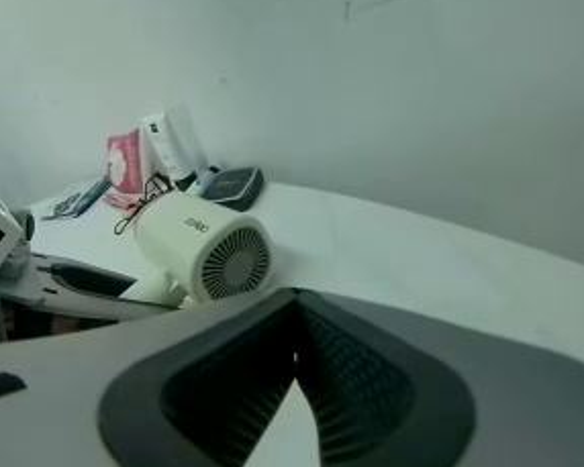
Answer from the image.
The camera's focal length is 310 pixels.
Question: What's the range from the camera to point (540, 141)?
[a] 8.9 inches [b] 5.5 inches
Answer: a

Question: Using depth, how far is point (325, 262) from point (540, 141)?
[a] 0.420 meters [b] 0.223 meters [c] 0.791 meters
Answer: b

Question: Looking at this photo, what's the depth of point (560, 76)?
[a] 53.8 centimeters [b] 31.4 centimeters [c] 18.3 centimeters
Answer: c

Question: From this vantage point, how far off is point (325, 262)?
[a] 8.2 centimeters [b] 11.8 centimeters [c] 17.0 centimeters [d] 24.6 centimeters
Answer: d

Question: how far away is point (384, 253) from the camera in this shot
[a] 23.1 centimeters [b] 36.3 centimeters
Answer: a

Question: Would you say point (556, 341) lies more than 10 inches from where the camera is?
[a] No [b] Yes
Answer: a

